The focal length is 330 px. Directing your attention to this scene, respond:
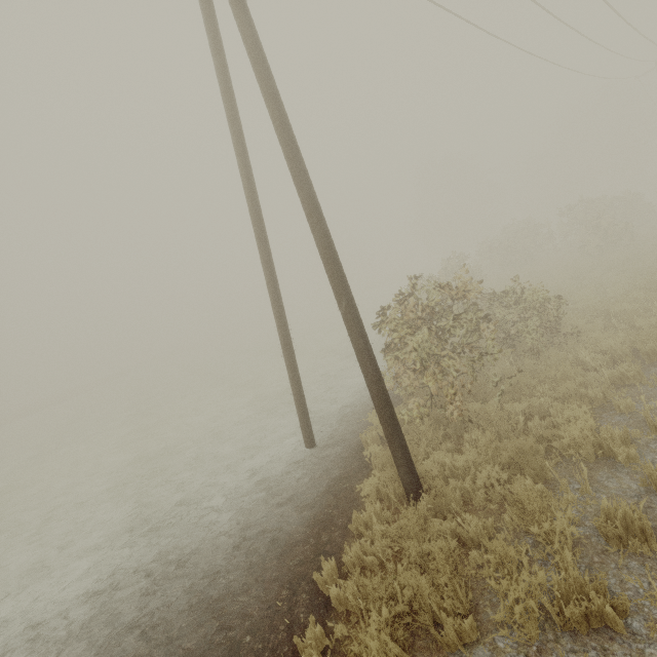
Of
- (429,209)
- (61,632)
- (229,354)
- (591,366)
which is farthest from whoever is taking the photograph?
(429,209)

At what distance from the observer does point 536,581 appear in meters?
2.85

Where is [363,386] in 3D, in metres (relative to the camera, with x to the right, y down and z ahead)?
(1.26, 2.06, 11.66)

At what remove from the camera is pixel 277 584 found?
4.65 metres

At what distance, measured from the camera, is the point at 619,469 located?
4391 mm

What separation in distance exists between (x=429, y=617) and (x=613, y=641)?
5.04ft

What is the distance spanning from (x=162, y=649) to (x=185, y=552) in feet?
6.07

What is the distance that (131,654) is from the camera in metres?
4.38

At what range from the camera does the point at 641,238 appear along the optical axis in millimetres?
18234

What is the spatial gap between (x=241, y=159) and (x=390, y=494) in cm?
631

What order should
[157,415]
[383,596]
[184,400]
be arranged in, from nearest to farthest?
1. [383,596]
2. [157,415]
3. [184,400]

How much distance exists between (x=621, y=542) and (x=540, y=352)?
5.41 meters

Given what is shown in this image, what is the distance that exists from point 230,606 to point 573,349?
9.02 m

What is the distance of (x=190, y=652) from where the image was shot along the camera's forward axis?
4.12m

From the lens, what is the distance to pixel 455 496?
4832mm

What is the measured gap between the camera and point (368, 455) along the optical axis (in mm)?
6543

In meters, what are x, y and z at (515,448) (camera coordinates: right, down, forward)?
(2.80, 1.79, 4.91)

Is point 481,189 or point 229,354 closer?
point 229,354

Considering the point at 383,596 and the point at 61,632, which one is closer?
the point at 383,596

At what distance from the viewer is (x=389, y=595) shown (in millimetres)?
3656

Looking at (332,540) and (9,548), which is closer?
(332,540)
